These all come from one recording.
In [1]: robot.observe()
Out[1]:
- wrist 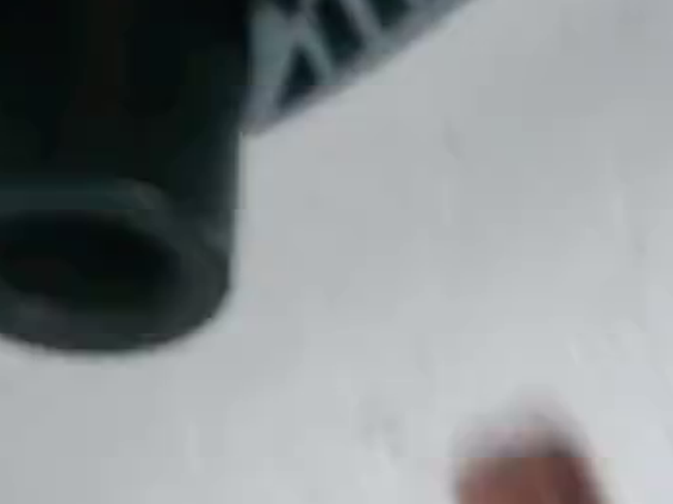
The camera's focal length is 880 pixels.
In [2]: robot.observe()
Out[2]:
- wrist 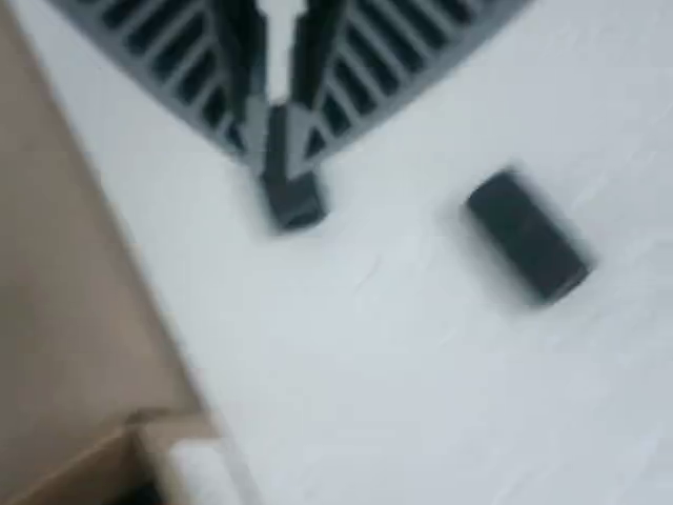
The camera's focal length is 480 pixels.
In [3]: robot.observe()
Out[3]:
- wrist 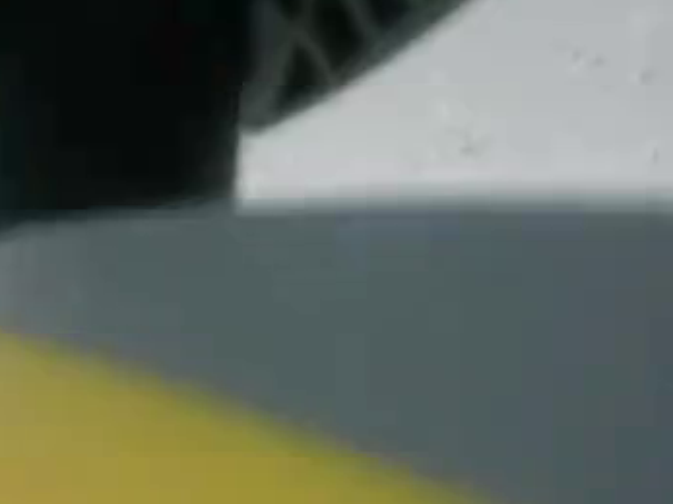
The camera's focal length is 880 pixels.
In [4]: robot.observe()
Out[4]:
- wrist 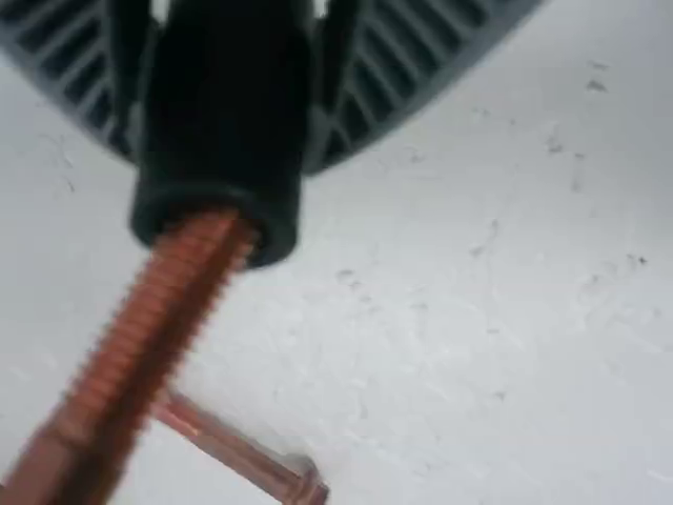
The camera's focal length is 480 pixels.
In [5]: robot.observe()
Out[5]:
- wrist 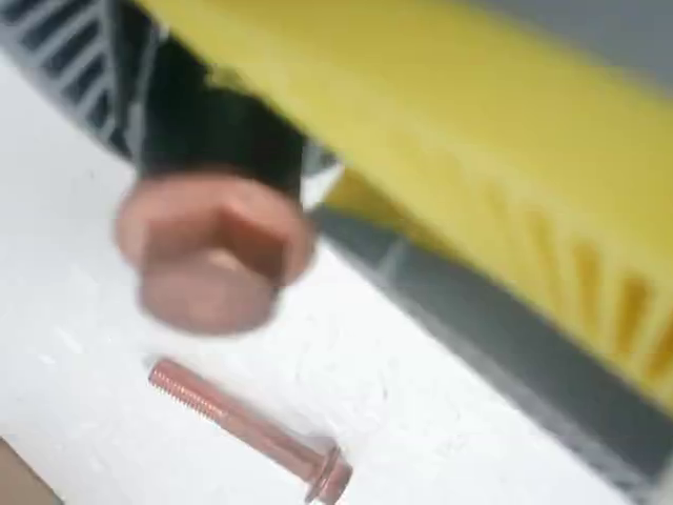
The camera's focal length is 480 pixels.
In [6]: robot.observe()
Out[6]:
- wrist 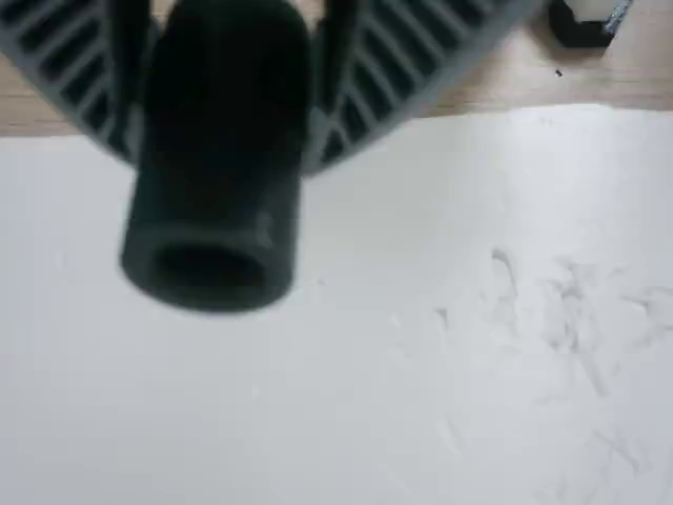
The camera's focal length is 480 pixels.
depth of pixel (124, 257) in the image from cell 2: 25.7 centimeters
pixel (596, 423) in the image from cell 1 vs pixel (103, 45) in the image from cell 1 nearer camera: pixel (103, 45) in the image from cell 1
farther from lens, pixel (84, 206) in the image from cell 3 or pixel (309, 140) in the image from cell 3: pixel (309, 140) in the image from cell 3
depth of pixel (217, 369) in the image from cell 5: 23.9 centimeters
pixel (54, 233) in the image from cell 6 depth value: 24.0 centimeters
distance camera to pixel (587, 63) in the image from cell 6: 22.7 centimeters
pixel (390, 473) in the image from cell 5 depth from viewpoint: 22.2 centimeters
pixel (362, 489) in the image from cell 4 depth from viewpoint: 20.7 centimeters
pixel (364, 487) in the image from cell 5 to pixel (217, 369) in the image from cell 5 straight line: 8.9 centimeters
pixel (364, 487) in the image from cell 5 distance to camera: 22.0 centimeters
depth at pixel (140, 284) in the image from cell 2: 25.9 centimeters
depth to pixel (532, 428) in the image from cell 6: 24.8 centimeters
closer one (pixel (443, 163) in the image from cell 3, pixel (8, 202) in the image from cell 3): pixel (8, 202) in the image from cell 3
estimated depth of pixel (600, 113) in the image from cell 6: 23.2 centimeters
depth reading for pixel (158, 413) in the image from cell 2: 26.1 centimeters
